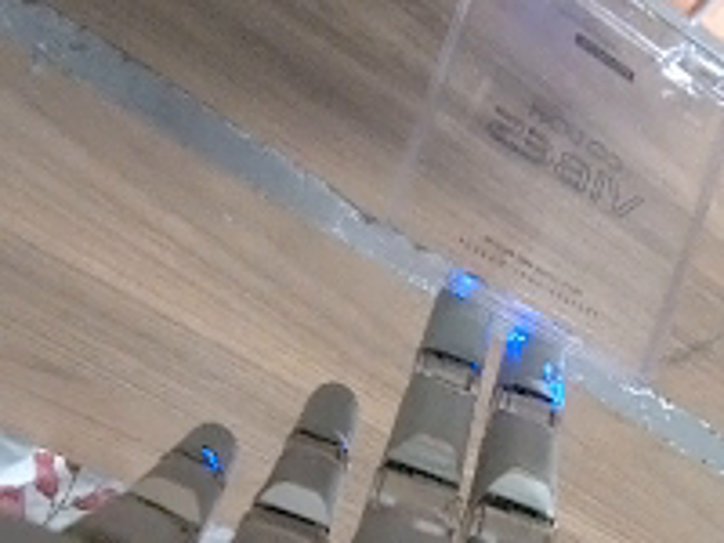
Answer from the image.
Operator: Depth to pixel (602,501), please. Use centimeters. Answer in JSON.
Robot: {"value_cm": 35.3}
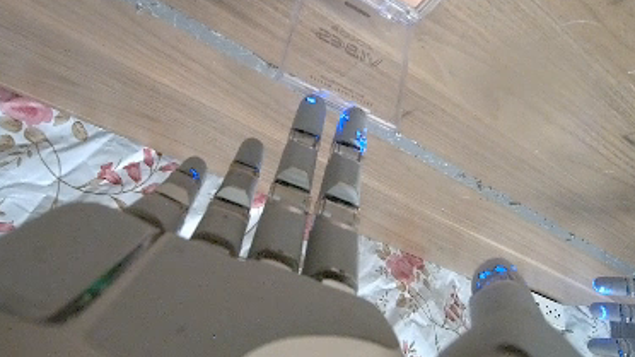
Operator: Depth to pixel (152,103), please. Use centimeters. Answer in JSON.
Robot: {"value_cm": 37.9}
